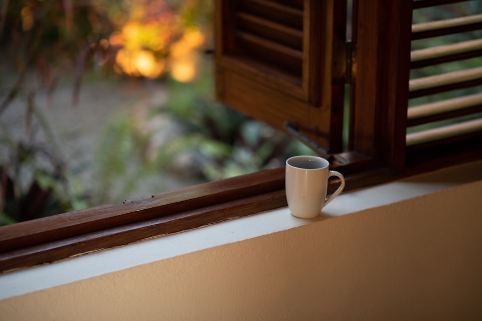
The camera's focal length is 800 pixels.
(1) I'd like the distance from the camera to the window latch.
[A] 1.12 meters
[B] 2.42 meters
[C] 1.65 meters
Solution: [C] 1.65 meters
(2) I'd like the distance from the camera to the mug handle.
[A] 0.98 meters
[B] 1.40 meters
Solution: [B] 1.40 meters
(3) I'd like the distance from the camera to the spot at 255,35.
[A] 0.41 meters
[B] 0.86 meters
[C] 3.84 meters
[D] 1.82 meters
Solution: [D] 1.82 meters
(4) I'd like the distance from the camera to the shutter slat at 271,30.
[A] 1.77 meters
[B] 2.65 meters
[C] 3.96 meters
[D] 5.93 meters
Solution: [A] 1.77 meters
